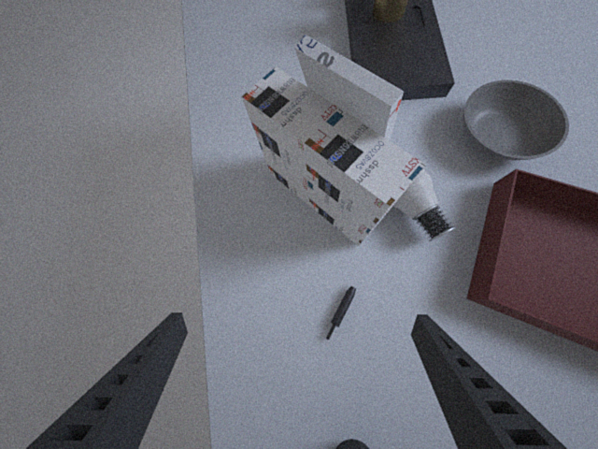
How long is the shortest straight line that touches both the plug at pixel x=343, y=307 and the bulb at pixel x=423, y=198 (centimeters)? 7.9 centimetres
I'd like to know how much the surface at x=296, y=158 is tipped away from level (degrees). 90°
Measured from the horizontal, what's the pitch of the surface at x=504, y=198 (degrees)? 90°
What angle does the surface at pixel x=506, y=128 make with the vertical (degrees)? 90°
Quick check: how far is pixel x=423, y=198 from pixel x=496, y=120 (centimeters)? 15.4 centimetres
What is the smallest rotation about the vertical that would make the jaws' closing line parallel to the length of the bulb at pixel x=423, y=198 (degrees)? 62°
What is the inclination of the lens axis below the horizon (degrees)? 72°
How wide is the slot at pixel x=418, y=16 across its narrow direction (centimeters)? 1.1 centimetres
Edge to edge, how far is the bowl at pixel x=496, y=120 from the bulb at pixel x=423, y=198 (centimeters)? 6.4 centimetres
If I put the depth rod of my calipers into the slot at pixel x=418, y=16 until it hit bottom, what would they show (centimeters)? 0.3 centimetres
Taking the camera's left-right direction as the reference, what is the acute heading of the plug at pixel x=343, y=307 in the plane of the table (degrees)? 60°
